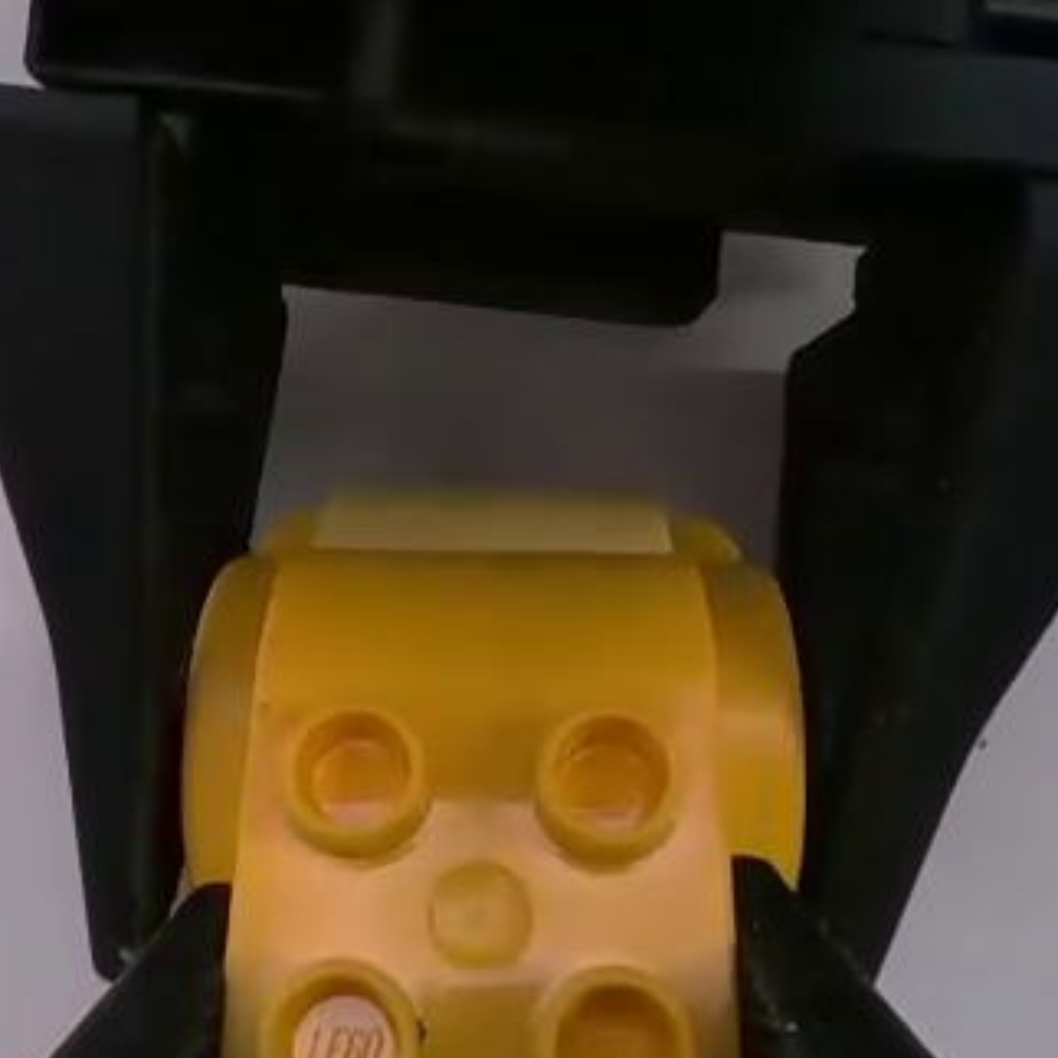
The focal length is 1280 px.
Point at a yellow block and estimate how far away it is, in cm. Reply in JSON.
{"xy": [479, 774], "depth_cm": 8.6}
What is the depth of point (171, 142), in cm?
9.5
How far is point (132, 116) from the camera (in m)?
0.092
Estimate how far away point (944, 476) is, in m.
0.096
